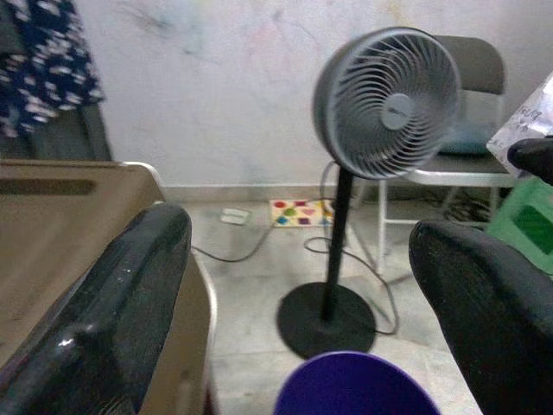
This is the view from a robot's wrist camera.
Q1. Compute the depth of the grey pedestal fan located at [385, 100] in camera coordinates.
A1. 23.3 inches

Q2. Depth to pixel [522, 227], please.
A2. 38.7 inches

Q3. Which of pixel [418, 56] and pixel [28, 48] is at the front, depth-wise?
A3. pixel [418, 56]

